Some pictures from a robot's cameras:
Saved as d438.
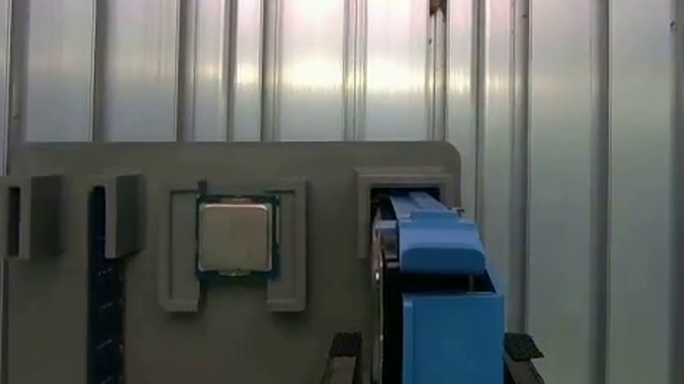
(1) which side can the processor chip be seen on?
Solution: Left.
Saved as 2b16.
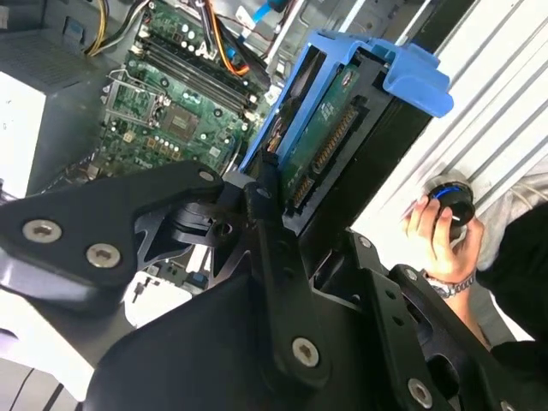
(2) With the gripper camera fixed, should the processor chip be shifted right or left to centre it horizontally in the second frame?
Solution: Right.
